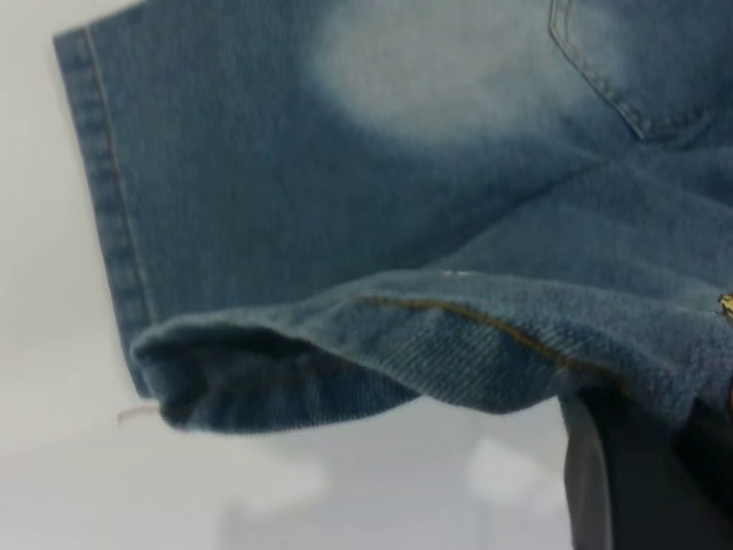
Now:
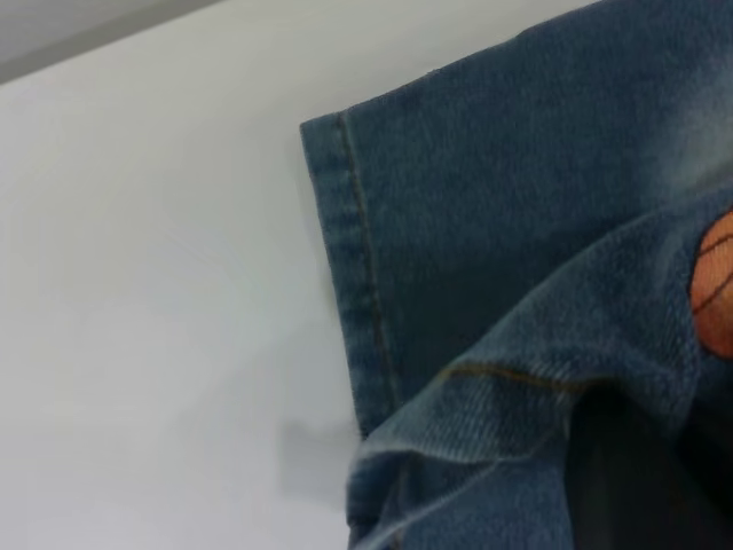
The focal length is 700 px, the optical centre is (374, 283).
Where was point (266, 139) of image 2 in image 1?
[29, 60]
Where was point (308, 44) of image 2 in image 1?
out of view
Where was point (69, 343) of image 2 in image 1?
out of view
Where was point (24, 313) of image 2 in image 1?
out of view
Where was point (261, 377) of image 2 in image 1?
[24, 237]
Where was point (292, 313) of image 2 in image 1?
[50, 187]
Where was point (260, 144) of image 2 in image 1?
[24, 65]
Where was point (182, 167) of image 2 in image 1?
out of view
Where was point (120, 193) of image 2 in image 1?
out of view
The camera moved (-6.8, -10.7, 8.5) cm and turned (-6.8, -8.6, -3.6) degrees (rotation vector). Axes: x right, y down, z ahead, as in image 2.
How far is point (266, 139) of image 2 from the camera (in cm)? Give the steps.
Match in image 1: (29, 60)
Lens distortion: small
Without the rotation = (29, 60) rotated by (6.8, 8.6, 3.6) degrees = (156, -37)
Shift in y = -37 − 139 = -176 px
Pixels from centre = -37 − 283 = -320 px
Depth = (focal length × move down − pixels from centre × move ahead) / shift = (700 × (-10.7) − (-320) × 8.5) / (-176) = (-7490 − (-2720)) / (-176) = -4770 / (-176) = 27.1 cm
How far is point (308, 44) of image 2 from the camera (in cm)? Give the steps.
Match in image 1: out of view, so can't triangulate
Depth by eye ≈ 28.1 cm
